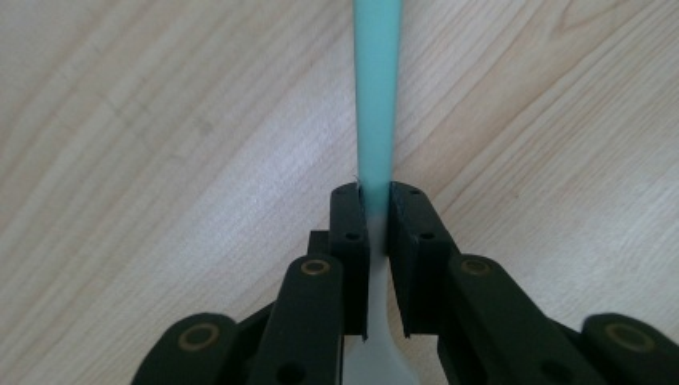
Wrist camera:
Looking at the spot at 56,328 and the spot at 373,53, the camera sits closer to the spot at 373,53.
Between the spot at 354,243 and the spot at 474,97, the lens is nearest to the spot at 354,243.
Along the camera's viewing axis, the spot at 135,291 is 13.4 cm out.
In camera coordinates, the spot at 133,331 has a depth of 13.4 cm.
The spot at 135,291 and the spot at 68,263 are 3.0 cm apart.
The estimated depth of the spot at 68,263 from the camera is 13.6 cm.
